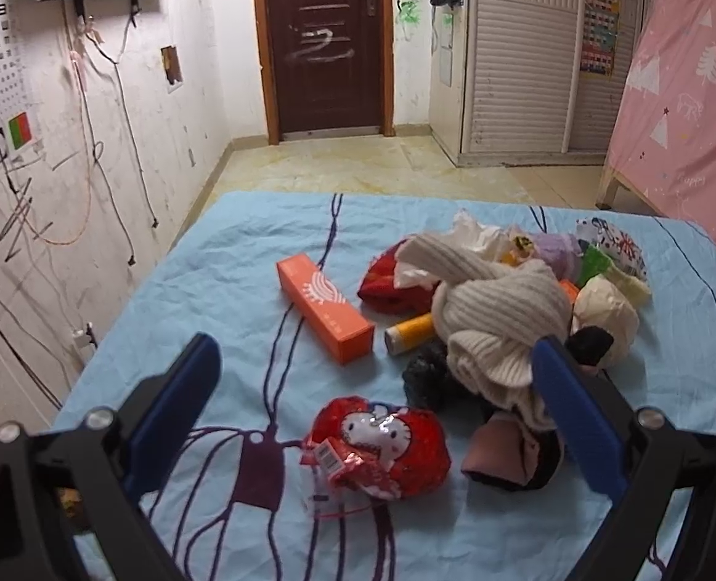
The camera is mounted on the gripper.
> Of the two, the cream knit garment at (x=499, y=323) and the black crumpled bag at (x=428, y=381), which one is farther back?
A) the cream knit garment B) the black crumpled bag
B)
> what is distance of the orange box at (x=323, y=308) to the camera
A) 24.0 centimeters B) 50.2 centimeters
A)
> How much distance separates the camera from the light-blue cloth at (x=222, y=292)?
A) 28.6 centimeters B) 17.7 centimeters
A)
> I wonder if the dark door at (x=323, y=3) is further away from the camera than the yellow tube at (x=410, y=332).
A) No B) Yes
B)
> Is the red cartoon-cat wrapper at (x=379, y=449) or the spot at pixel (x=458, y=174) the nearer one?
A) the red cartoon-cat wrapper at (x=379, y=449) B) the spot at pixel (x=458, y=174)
A)
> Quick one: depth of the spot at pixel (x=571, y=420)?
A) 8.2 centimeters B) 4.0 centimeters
A)
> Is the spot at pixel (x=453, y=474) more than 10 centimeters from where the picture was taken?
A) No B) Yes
B)
